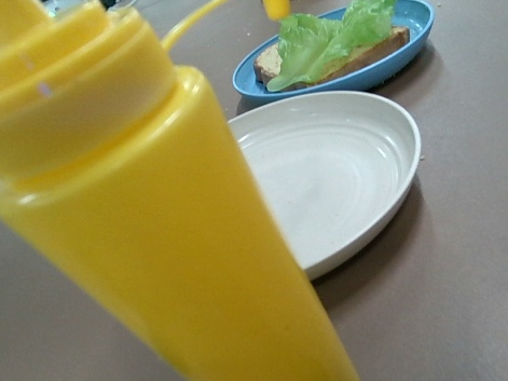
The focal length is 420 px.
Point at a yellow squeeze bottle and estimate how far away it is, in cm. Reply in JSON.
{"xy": [106, 144], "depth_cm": 7.0}
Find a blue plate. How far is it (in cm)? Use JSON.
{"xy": [413, 12], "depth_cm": 41.1}
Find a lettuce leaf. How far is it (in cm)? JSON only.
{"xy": [315, 44], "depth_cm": 37.1}
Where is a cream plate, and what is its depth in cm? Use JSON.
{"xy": [331, 157], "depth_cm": 29.0}
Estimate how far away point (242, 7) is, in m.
0.733
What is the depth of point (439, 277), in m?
0.197
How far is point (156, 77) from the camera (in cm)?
7.5
